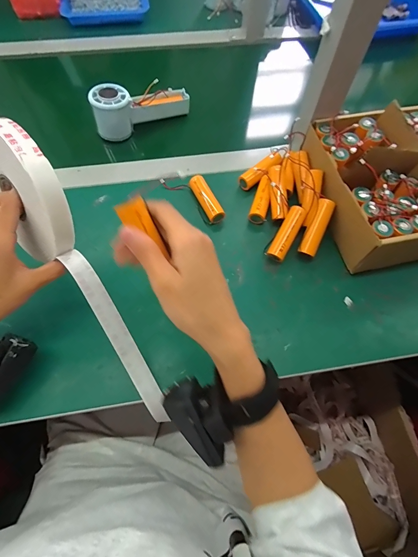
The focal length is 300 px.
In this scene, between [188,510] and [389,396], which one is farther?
[389,396]

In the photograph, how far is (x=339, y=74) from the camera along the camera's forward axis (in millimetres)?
348

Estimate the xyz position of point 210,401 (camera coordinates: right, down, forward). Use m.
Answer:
(0.001, 0.097, 0.235)

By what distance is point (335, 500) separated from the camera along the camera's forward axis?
265 millimetres

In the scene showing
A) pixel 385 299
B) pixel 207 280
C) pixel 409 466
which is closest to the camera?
pixel 207 280

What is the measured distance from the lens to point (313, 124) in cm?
39.3

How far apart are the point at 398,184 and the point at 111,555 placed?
0.45 meters

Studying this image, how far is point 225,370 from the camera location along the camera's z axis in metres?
0.23

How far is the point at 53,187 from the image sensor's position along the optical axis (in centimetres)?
23.8

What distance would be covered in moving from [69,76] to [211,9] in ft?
1.38

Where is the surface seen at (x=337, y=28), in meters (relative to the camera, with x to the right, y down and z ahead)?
(0.136, -0.265, 0.315)

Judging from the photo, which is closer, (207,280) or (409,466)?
(207,280)

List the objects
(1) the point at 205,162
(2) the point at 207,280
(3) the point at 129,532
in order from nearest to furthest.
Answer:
(2) the point at 207,280
(3) the point at 129,532
(1) the point at 205,162

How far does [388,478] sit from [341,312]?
2.154 feet

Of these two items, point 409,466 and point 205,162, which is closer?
point 205,162

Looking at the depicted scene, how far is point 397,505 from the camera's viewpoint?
0.70 meters

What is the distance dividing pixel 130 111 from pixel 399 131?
0.37 metres

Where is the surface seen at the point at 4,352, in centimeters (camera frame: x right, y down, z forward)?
(-19.1, 6.9, 27.6)

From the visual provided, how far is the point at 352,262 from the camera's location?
14.19 inches

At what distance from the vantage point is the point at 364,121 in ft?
1.29

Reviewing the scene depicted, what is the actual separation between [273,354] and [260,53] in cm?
71.5

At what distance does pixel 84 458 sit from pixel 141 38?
0.75 meters

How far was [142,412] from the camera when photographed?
0.52 m
